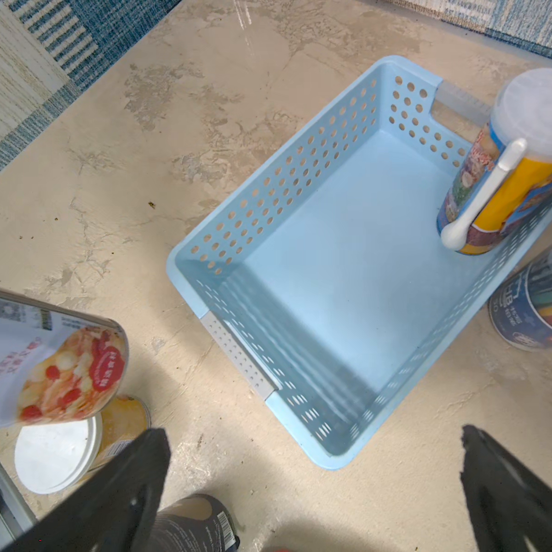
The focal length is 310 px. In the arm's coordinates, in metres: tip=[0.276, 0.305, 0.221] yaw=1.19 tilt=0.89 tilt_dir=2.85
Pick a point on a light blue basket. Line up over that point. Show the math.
Light blue basket: at (240, 353)
Spot straight below the gripper: (337, 433)
Gap right in the image ≈ -0.069 m
Gap up in the image ≈ 0.051 m
Image right, in the arm's axes = (cos(yaw), sin(yaw)) = (cos(1.19), sin(1.19)) = (0.372, 0.928)
Image up, in the arm's axes = (-sin(yaw), cos(yaw)) = (-0.928, 0.372)
Move = gap right * image right + gap up * image up = -0.069 * (0.372, 0.928) + 0.051 * (-0.928, 0.372) = (-0.073, -0.045) m
New position = tip + move = (0.276, 0.305) + (-0.073, -0.045) = (0.203, 0.260) m
Distance to move = sqrt((-0.073)^2 + (-0.045)^2) = 0.086 m
Lined up before moving (within 0.02 m)? 0.086 >= 0.02, so no
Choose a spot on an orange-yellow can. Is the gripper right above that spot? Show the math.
Orange-yellow can: at (512, 191)
Spot straight below the gripper: (337, 433)
Gap right in the image ≈ 0.134 m
Gap up in the image ≈ 0.152 m
Image right, in the arm's axes = (cos(yaw), sin(yaw)) = (cos(1.19), sin(1.19)) = (0.372, 0.928)
Image up, in the arm's axes = (-sin(yaw), cos(yaw)) = (-0.928, 0.372)
Move = gap right * image right + gap up * image up = 0.134 * (0.372, 0.928) + 0.152 * (-0.928, 0.372) = (-0.091, 0.181) m
New position = tip + move = (0.276, 0.305) + (-0.091, 0.181) = (0.185, 0.486) m
Distance to move = sqrt((-0.091)^2 + 0.181^2) = 0.203 m
Lined up (within 0.02 m)? 0.203 >= 0.02, so no
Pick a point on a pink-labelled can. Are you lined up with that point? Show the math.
Pink-labelled can: at (6, 364)
Spot straight below the gripper: (337, 433)
Gap right in the image ≈ -0.144 m
Gap up in the image ≈ 0.028 m
Image right, in the arm's axes = (cos(yaw), sin(yaw)) = (cos(1.19), sin(1.19)) = (0.372, 0.928)
Image up, in the arm's axes = (-sin(yaw), cos(yaw)) = (-0.928, 0.372)
Move = gap right * image right + gap up * image up = -0.144 * (0.372, 0.928) + 0.028 * (-0.928, 0.372) = (-0.080, -0.123) m
New position = tip + move = (0.276, 0.305) + (-0.080, -0.123) = (0.196, 0.182) m
Distance to move = sqrt((-0.080)^2 + (-0.123)^2) = 0.147 m
Lined up (within 0.02 m)? 0.147 >= 0.02, so no
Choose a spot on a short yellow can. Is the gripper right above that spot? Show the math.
Short yellow can: at (56, 451)
Spot straight below the gripper: (337, 433)
Gap right in the image ≈ -0.213 m
Gap up in the image ≈ -0.014 m
Image right, in the arm's axes = (cos(yaw), sin(yaw)) = (cos(1.19), sin(1.19)) = (0.372, 0.928)
Image up, in the arm's axes = (-sin(yaw), cos(yaw)) = (-0.928, 0.372)
Move = gap right * image right + gap up * image up = -0.213 * (0.372, 0.928) + (-0.014) * (-0.928, 0.372) = (-0.066, -0.203) m
New position = tip + move = (0.276, 0.305) + (-0.066, -0.203) = (0.210, 0.102) m
Distance to move = sqrt((-0.066)^2 + (-0.203)^2) = 0.213 m
Lined up (within 0.02 m)? 0.213 >= 0.02, so no
